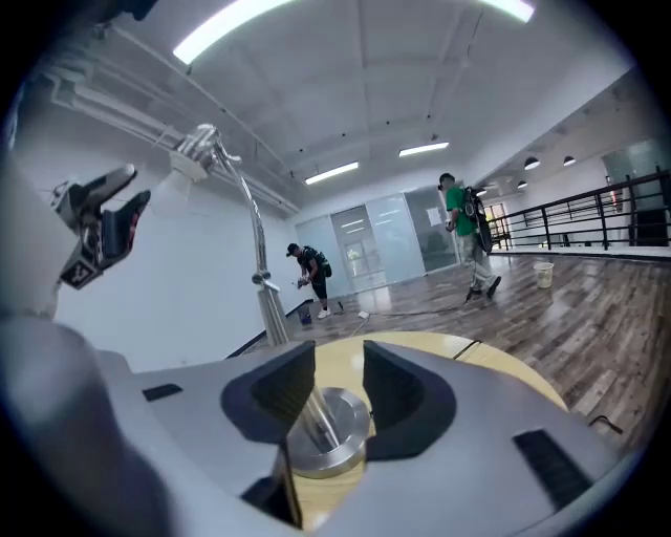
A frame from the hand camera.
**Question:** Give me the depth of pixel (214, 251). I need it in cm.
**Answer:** Approximately 223.1 centimeters

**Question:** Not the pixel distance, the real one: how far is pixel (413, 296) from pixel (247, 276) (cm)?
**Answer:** Approximately 321.6 centimeters

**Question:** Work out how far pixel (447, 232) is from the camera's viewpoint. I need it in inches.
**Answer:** Approximately 156.0 inches

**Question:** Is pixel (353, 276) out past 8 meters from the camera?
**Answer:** No

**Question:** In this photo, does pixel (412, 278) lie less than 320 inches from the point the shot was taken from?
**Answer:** Yes

